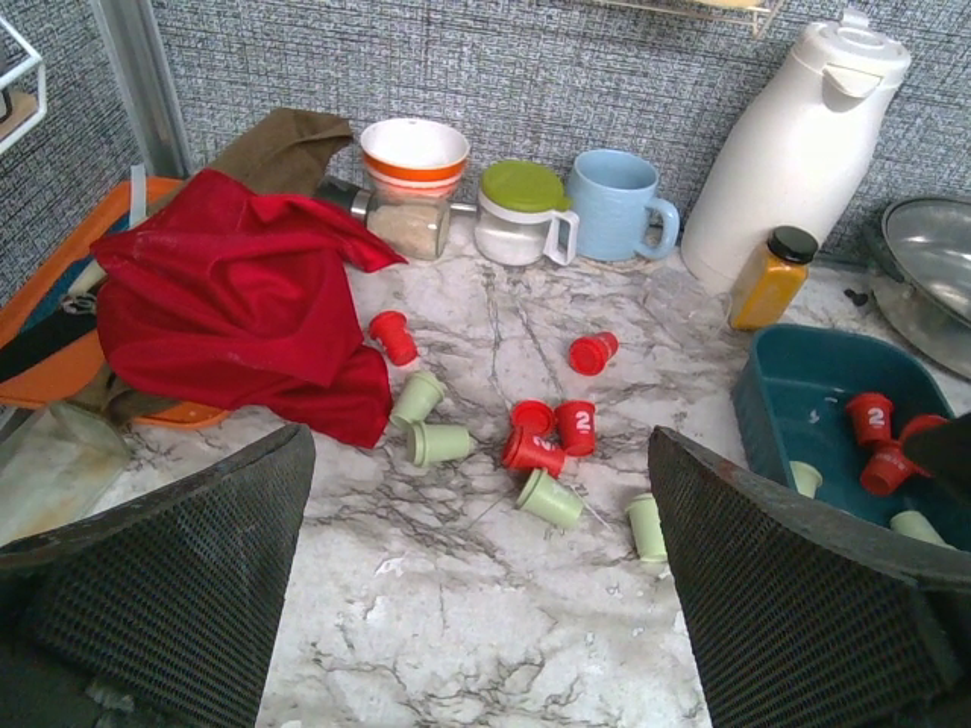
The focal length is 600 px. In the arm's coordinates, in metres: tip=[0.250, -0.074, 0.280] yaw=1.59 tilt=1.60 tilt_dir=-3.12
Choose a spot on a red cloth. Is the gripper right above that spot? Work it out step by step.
Red cloth: at (228, 311)
Spot straight below the gripper: (418, 698)
Gap right in the picture ≈ -0.170 m
Gap up in the picture ≈ 0.255 m
Picture right, in the arm's axes = (cos(yaw), sin(yaw)) = (cos(1.59), sin(1.59)) = (-0.019, 1.000)
Picture up, in the arm's axes = (-sin(yaw), cos(yaw)) = (-1.000, -0.019)
Move = gap right × picture right + gap up × picture up = -0.170 × (-0.019, 1.000) + 0.255 × (-1.000, -0.019) = (-0.252, -0.175) m
Target = tip + move = (0.250, -0.074) + (-0.252, -0.175) = (-0.002, -0.249) m
Length of the move = √((-0.252)² + (-0.175)²) = 0.307 m
Lined up (within 0.02 m)? 0.307 ≥ 0.02, so no
